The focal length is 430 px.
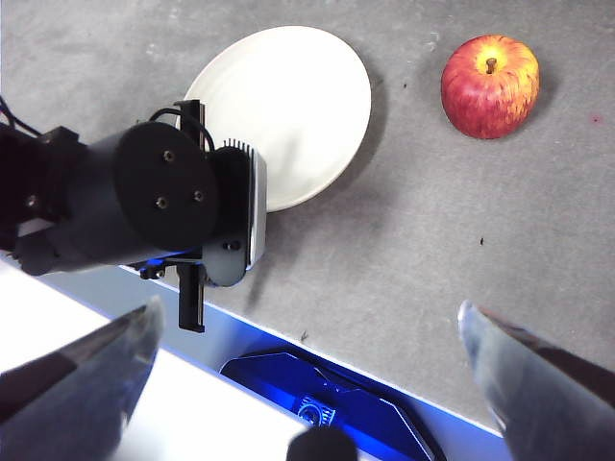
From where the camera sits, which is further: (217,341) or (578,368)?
(217,341)

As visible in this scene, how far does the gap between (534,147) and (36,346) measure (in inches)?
19.88

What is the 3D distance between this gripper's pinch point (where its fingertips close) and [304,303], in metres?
0.24

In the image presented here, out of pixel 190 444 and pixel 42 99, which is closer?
pixel 190 444

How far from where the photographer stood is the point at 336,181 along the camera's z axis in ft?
1.30

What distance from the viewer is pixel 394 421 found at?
0.90 m

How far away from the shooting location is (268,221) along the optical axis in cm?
40.3

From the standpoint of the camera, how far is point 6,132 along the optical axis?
0.18 metres

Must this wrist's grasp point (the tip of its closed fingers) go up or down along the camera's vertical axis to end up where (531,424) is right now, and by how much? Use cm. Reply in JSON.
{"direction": "down", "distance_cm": 1.9}

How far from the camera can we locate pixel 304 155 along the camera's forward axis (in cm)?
41.2

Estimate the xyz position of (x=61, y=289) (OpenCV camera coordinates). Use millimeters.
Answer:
(-266, 64, 458)

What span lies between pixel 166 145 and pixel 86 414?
12.7cm

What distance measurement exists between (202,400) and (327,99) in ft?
0.98

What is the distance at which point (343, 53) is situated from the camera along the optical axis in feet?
1.34

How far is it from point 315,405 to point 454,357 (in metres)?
0.66

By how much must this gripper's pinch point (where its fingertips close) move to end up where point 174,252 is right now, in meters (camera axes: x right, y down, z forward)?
(-0.062, -0.016, 0.057)

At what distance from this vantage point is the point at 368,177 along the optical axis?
38.7cm

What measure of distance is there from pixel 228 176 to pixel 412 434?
815mm

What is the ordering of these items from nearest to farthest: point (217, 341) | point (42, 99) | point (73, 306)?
point (73, 306)
point (42, 99)
point (217, 341)

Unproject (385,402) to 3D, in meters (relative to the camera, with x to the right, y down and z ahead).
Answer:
(0.148, 0.365, 0.911)

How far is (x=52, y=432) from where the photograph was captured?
82mm

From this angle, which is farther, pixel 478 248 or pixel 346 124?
pixel 346 124

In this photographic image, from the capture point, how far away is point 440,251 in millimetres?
348

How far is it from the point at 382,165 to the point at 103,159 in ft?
0.84

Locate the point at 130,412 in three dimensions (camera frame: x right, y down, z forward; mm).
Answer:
(-47, 47, 111)

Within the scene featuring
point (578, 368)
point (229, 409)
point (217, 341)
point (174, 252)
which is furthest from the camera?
point (217, 341)

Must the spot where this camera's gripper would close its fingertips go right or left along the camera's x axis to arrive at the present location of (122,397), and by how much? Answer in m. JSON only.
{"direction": "left", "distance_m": 0.047}
